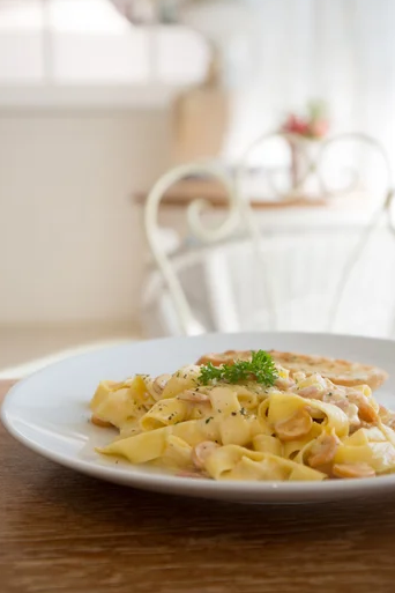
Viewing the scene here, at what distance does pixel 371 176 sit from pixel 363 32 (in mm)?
620

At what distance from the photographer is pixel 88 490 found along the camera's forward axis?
0.77m

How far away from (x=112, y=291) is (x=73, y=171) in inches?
23.5

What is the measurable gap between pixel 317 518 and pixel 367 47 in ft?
12.8

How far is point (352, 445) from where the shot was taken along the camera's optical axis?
0.71m

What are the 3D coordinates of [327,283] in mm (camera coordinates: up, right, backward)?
(30, 305, -2345)

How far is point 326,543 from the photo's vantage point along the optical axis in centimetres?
67

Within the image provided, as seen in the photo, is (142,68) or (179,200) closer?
(179,200)

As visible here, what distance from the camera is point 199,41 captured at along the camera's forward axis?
473 cm

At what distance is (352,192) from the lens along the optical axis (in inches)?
131

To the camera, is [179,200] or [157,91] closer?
[179,200]

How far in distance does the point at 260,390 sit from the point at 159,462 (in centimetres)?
10

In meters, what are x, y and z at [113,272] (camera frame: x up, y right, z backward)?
(0.12, -0.40, -4.74)

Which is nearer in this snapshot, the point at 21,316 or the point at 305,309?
the point at 305,309

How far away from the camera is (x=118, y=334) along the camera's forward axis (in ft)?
14.9

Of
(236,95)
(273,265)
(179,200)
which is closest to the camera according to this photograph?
(273,265)

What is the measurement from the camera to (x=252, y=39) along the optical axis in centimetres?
457

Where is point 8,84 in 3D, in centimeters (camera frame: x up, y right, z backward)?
(98, -88, -464)

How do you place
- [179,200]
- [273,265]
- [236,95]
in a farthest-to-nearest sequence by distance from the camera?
[236,95] > [179,200] > [273,265]

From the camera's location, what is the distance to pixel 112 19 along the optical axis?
479cm

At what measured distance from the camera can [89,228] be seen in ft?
15.4

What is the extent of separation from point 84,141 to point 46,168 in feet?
0.71

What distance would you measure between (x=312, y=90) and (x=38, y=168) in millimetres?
1312
